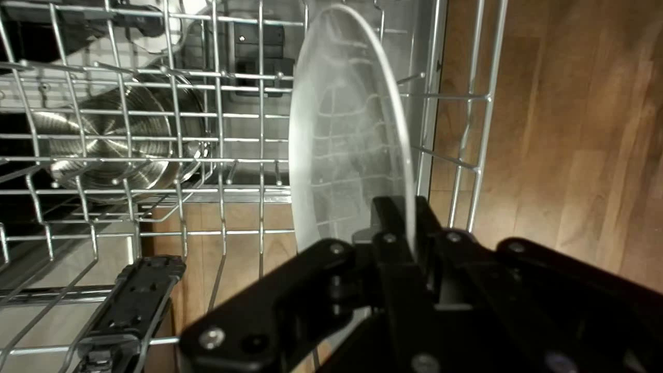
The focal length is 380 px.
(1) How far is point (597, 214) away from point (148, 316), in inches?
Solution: approximately 51.3 inches
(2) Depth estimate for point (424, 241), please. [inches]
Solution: approximately 5.6 inches
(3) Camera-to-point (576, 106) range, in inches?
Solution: approximately 42.8 inches
